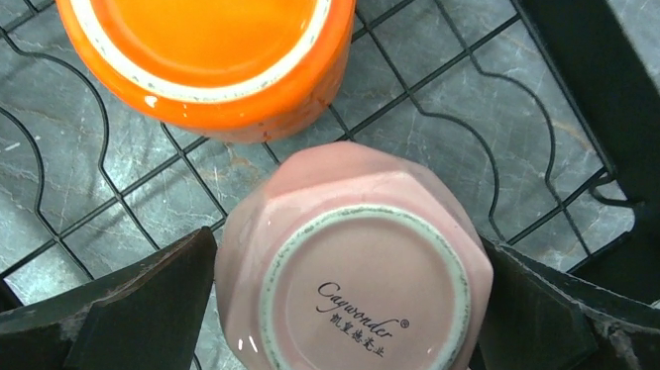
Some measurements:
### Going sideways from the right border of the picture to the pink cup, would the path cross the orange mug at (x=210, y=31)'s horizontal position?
no

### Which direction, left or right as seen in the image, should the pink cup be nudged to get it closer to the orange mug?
left

